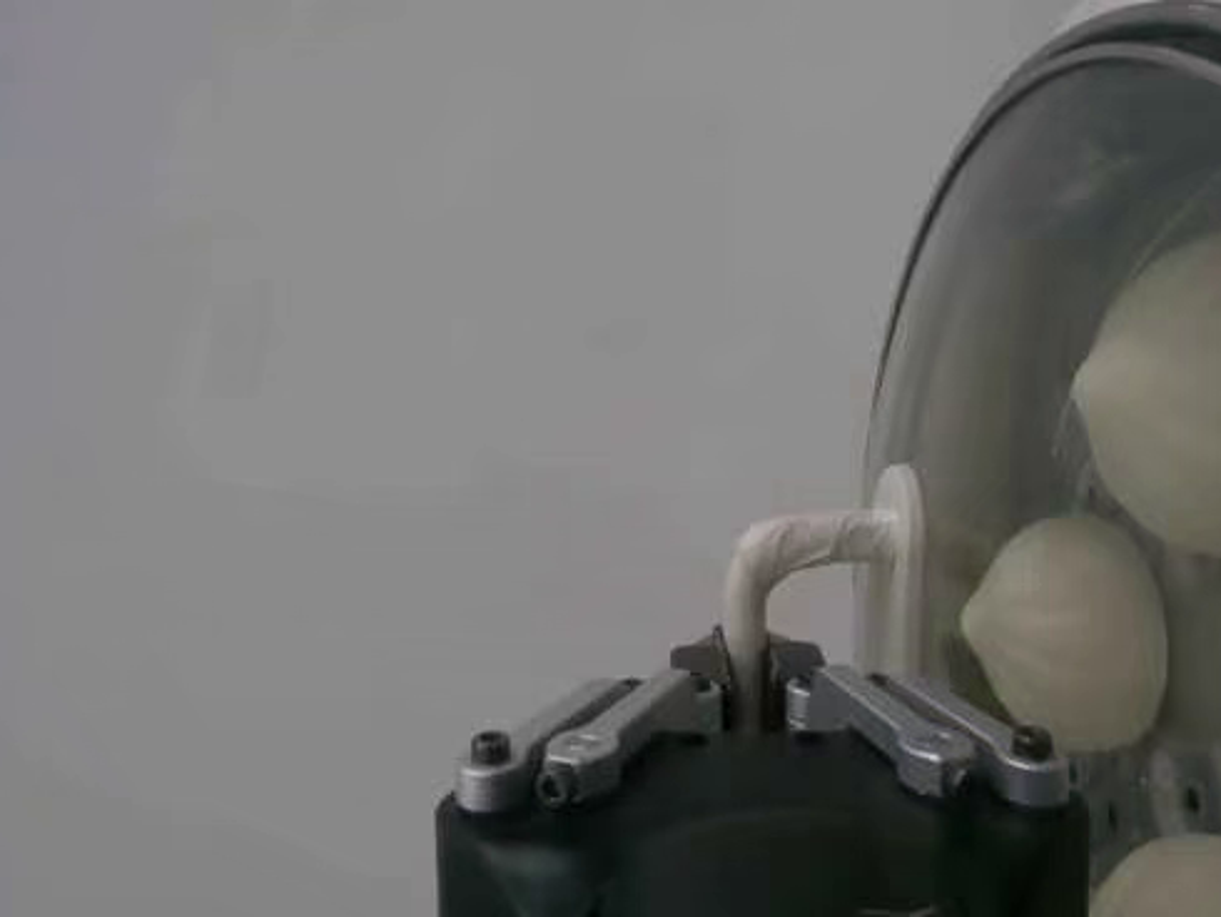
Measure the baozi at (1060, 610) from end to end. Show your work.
Real span ~ 6.7 cm
Opposite edges: (1020, 533), (1129, 740)
Span in pixels = sqrt((1129 - 1020)**2 + (740 - 533)**2) = 234 px
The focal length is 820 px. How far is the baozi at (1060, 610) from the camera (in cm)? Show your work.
Depth = focal length * real span / span in pixels = 820 * 6.7 / 234 = 23.5 cm
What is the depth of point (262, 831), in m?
0.515
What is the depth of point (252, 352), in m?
0.517
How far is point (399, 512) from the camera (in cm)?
52.5
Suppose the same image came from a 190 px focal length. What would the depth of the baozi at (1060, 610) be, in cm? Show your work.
Depth = focal length * real span / span in pixels = 190 * 6.7 / 234 = 5.4 cm
